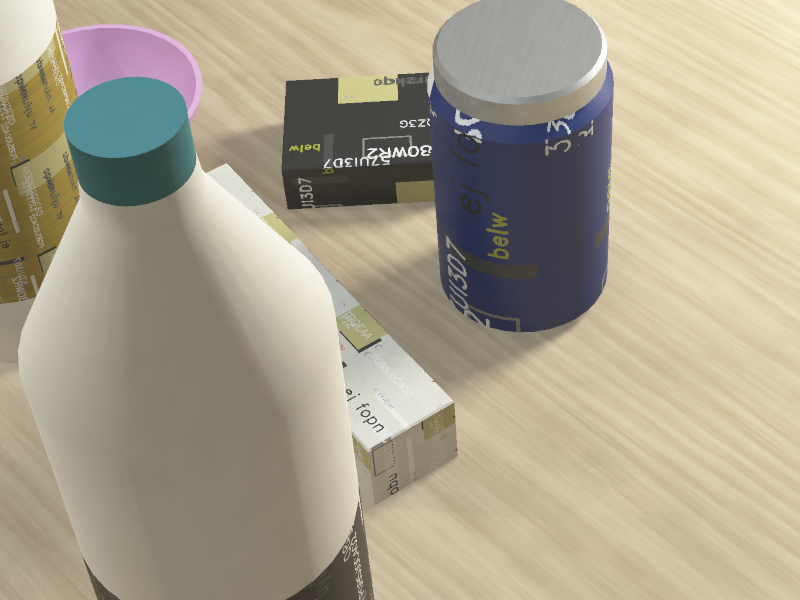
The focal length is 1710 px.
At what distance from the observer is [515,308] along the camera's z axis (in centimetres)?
75.7

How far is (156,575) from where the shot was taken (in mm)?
484

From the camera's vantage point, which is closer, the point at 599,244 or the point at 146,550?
the point at 146,550

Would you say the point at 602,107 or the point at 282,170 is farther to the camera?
the point at 282,170

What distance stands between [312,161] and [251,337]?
38.9 centimetres

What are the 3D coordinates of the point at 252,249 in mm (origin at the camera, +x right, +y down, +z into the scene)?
(-38, -13, 444)

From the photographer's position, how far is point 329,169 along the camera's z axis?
2.693 feet

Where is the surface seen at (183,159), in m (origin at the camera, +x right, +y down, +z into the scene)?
(-0.053, -0.034, 0.417)

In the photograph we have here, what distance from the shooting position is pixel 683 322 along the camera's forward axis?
77.4 centimetres

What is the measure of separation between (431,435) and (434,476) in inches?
0.96

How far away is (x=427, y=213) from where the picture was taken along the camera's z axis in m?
0.833

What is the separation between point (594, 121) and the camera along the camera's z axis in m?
0.694

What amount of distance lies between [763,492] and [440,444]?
5.31 inches

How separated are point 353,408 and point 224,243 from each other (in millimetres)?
276

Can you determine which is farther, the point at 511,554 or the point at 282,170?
the point at 282,170

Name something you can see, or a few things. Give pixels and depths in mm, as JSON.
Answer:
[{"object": "box", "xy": [357, 141], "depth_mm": 831}, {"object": "jar", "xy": [521, 161], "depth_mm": 692}]

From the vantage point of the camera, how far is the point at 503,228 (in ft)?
2.368

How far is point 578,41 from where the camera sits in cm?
69.5
